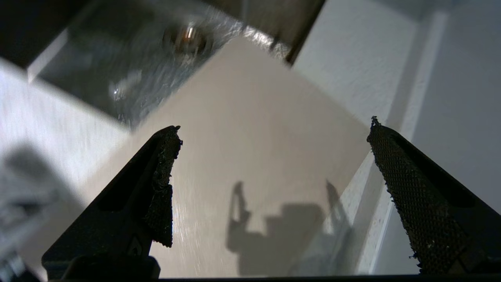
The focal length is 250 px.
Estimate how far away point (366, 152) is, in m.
0.333
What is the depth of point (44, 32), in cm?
52.0
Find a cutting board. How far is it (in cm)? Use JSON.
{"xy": [275, 147], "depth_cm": 31.8}
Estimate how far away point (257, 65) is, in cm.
34.3
